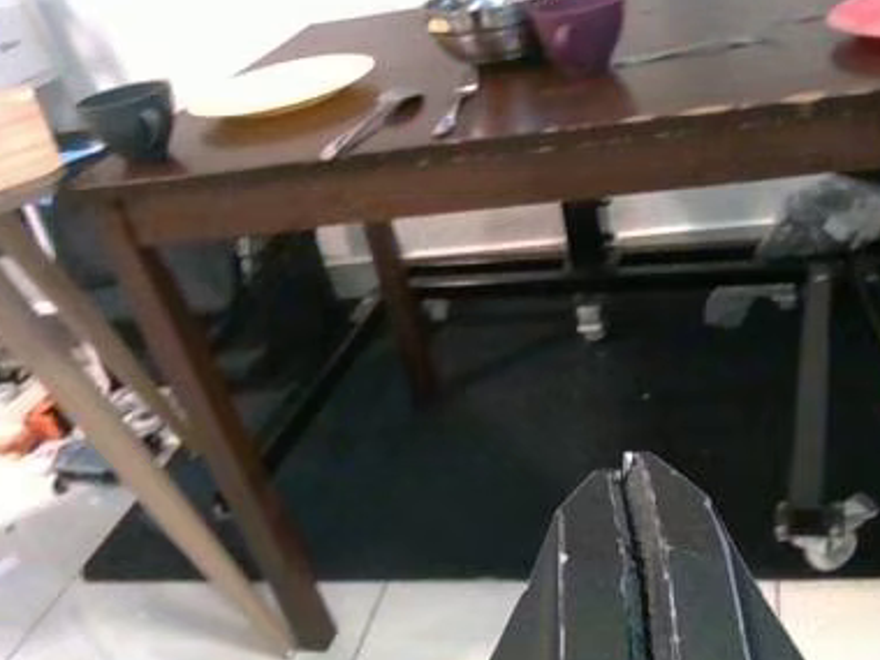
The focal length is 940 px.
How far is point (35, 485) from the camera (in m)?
1.583
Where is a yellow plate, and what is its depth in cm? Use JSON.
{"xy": [279, 86], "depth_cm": 99.7}
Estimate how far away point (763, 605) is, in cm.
8.1
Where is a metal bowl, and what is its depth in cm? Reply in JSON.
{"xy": [475, 22], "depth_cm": 92.6}
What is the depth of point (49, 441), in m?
1.675
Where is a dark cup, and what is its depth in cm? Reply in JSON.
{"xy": [130, 119], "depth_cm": 85.8}
